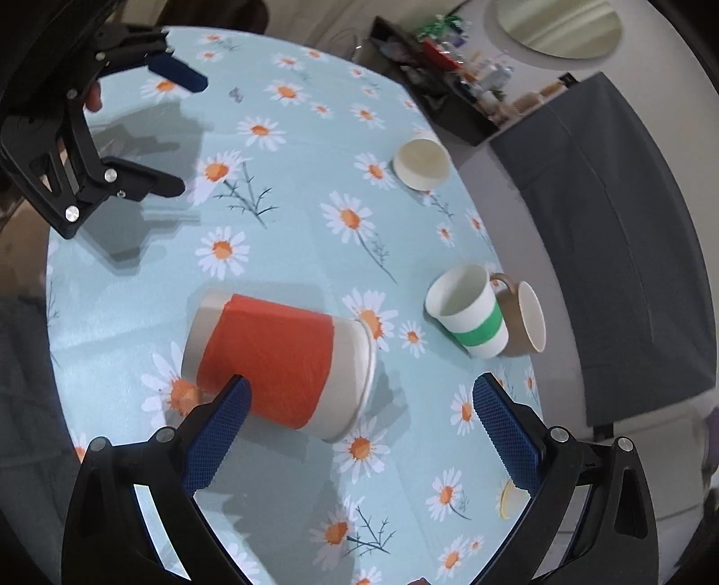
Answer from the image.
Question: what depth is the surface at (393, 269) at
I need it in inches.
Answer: About 10.8 inches

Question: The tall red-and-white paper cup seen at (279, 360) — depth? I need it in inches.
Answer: About 4.7 inches

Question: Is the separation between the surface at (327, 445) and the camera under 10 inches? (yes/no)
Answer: Yes

